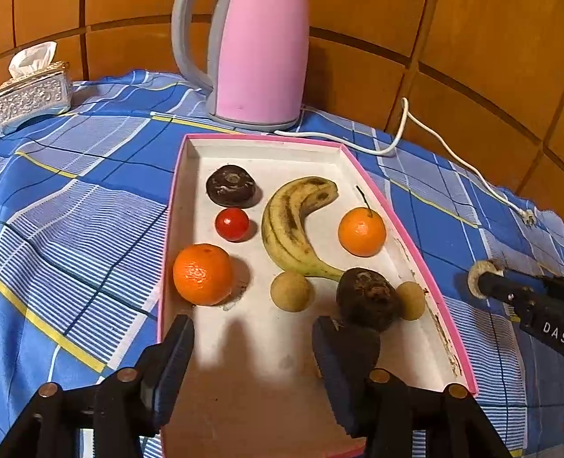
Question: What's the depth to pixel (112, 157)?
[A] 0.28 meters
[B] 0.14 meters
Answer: A

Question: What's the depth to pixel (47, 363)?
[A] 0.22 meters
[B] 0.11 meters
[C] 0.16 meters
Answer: B

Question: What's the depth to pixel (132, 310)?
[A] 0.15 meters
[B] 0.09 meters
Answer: A

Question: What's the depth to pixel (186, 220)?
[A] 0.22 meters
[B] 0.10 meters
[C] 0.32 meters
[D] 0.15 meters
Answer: A

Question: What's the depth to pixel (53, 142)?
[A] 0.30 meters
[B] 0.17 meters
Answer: A

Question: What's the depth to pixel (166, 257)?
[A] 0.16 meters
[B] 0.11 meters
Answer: A

